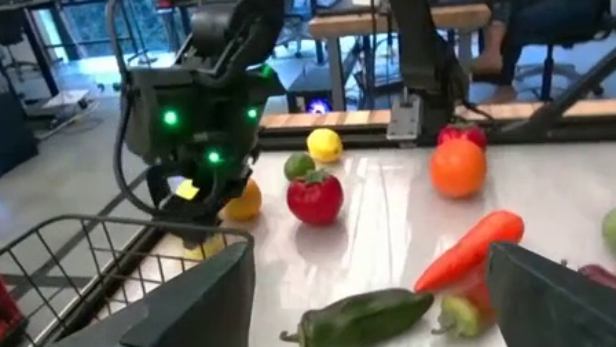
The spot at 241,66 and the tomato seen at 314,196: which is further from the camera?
The tomato seen at 314,196 is farther.

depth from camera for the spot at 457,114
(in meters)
It's about 0.766 m away.

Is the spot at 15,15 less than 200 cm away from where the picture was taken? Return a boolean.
false

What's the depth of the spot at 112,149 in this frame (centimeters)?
Estimated at 313.1 cm.

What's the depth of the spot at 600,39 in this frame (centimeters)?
About 229.2 cm.

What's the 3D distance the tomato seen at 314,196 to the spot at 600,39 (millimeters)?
Looks like 2452 mm.

